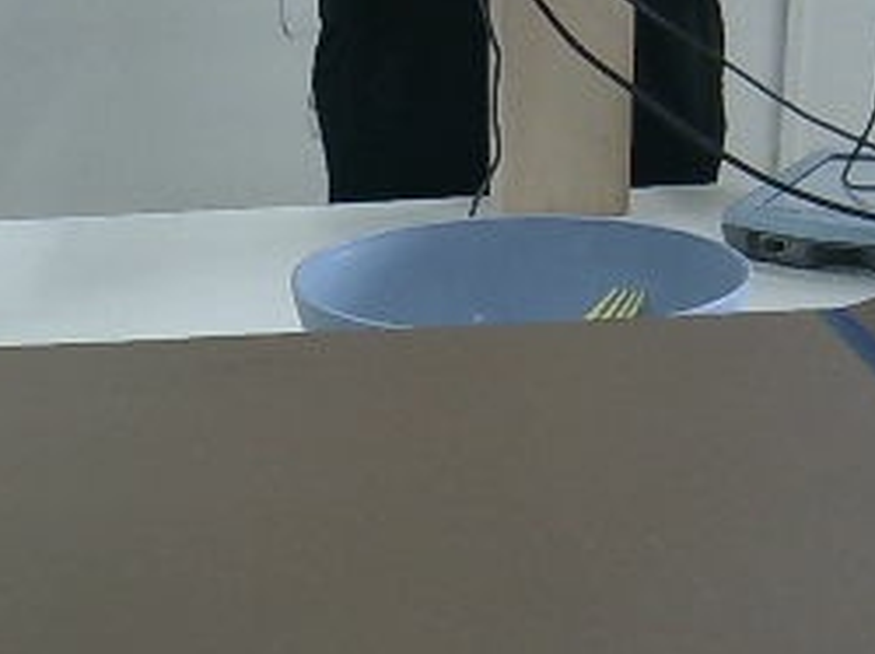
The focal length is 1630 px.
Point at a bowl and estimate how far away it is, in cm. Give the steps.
Pixel: (449, 274)
Edge pixels: (291, 278), (742, 261)
Size in pixels = √((742 - 291)² + (278 - 261)²) = 451 px
Actual size ≈ 19.8 cm
Distance from the camera = focal length · actual size / size in pixels = 1630 · 19.8 / 451 = 71.6 cm
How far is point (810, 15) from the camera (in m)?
2.365
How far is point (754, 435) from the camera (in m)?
0.499
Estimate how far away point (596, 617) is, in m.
0.397
